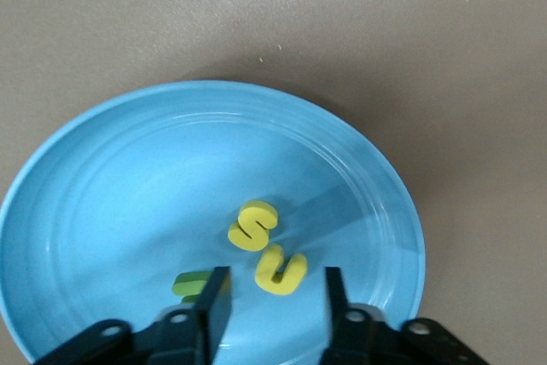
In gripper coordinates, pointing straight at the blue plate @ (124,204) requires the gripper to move up.
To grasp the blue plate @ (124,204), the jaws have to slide left.
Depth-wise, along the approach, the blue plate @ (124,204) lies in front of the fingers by 14 millimetres.
